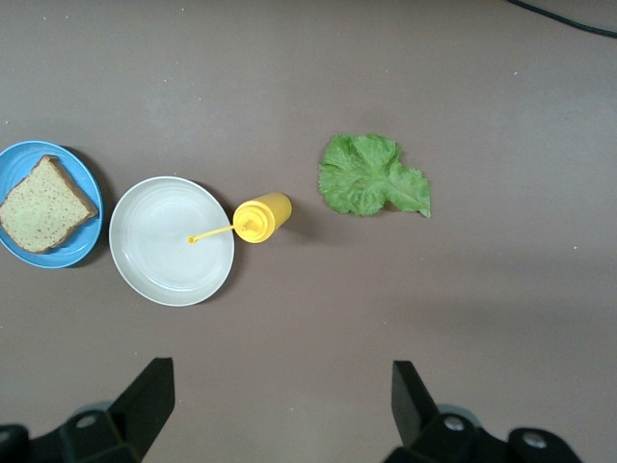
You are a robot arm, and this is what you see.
Which of the two, the green lettuce leaf or the white plate near (161,211), is physically smaller? the green lettuce leaf
Give the horizontal direction the white plate near (161,211) has to move in to be centred in the image. right
In this image, would the green lettuce leaf be right or left of the white plate near (161,211)? right
